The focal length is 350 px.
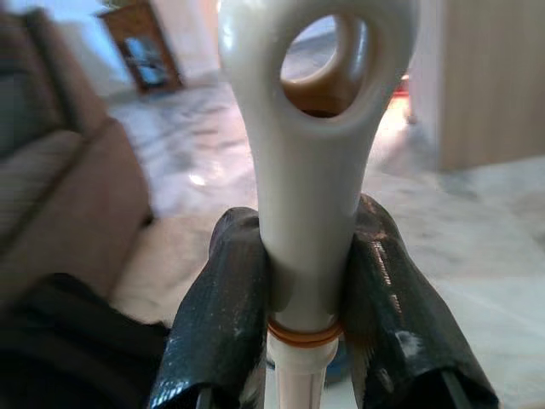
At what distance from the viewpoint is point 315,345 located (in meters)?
0.091

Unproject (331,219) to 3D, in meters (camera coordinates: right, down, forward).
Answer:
(0.011, 0.003, 0.067)

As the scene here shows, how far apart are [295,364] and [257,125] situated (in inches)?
2.87

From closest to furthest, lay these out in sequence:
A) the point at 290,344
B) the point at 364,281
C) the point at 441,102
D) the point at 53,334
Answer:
1. the point at 364,281
2. the point at 290,344
3. the point at 53,334
4. the point at 441,102

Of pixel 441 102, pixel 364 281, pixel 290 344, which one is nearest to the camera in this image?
pixel 364 281

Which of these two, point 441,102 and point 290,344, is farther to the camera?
point 441,102

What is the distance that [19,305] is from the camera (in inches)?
31.15

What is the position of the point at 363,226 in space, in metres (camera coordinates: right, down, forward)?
(0.020, 0.005, 0.077)

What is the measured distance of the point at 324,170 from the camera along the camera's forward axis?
6.1 cm

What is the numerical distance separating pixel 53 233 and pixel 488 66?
1.307 meters

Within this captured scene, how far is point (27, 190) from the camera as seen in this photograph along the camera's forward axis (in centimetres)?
86.2

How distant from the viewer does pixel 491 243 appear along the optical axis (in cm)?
98.0

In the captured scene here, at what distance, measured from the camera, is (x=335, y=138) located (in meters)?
0.059

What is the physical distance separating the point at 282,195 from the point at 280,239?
1.1 centimetres

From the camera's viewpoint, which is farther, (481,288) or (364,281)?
(481,288)

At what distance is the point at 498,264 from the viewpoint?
0.928m

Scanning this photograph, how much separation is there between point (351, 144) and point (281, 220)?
0.065ft

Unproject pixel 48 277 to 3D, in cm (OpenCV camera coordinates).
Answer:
(-56.6, 18.8, 86.3)

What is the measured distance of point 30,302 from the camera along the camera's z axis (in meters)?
0.803

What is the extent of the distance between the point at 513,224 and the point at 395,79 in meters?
1.164

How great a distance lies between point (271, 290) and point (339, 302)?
17 millimetres

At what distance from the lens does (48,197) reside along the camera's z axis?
2.959ft

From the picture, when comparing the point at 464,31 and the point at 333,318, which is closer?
the point at 333,318
